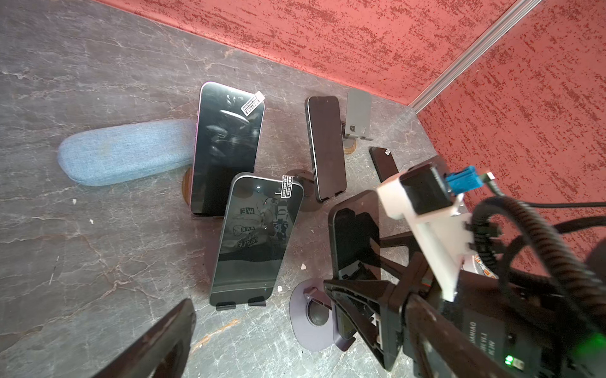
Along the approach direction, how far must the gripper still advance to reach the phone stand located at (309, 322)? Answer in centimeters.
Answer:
Approximately 12.4 cm.
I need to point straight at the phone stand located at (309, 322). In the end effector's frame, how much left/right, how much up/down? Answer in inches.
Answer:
Right by 0.6 in, down by 7.9 in.
